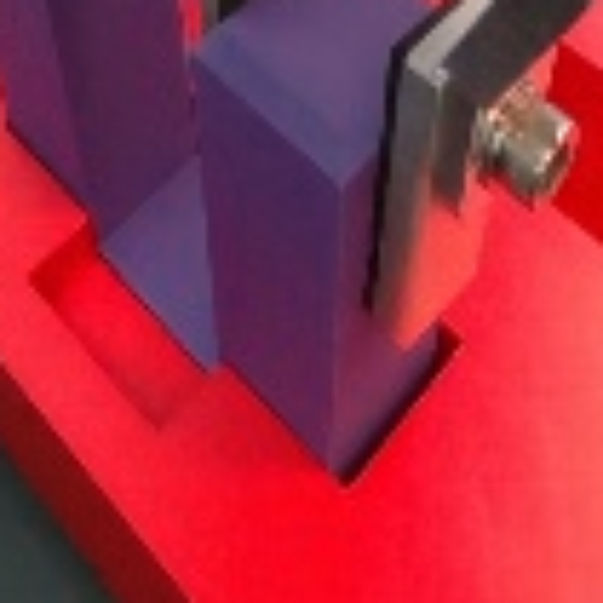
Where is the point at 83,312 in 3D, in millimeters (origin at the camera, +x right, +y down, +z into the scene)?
(-46, 2, 190)

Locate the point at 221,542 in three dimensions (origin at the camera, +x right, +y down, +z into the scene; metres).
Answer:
(-0.014, 0.032, 0.154)

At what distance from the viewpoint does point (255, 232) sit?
14.3 centimetres

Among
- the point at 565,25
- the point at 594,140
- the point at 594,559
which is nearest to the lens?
the point at 565,25

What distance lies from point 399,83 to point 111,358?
9.0 centimetres

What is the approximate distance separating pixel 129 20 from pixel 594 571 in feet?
0.38

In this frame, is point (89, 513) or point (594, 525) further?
point (89, 513)

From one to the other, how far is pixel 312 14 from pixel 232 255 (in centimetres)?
3.3

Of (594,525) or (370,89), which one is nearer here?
(370,89)

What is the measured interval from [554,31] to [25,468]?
0.478 ft

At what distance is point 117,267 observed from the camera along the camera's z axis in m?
0.20

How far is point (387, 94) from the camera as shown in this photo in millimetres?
120

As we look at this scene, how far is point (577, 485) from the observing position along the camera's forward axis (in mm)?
159

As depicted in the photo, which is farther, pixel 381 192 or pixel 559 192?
pixel 559 192

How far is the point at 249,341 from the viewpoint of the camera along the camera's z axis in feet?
0.53

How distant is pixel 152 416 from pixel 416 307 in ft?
0.22

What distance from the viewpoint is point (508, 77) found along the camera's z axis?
11.1cm

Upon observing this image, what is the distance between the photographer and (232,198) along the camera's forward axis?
0.14m

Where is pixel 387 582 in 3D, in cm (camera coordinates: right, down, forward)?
(1.5, 3.6, 15.1)

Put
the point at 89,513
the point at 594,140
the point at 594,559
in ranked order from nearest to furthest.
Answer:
the point at 594,559, the point at 89,513, the point at 594,140

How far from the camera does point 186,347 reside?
18.5cm

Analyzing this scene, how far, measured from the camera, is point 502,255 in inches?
7.27

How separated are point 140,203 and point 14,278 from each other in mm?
33
